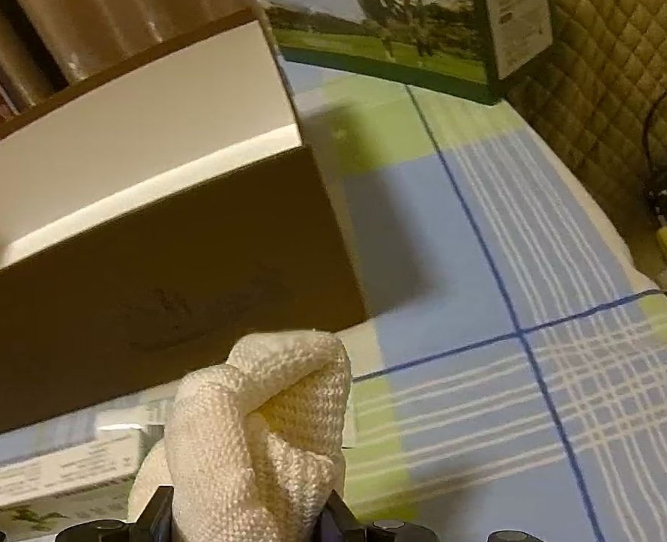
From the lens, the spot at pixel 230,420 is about 4.3in away.
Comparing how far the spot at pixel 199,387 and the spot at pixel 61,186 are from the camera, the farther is the spot at pixel 61,186.
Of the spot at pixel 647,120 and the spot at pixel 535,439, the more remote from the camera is the spot at pixel 647,120.
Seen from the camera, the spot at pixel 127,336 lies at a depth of 11.4in.
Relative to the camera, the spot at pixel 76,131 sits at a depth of 17.6in.
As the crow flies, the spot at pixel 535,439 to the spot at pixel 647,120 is 23.1in.
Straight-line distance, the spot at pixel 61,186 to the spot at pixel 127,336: 10.4in.
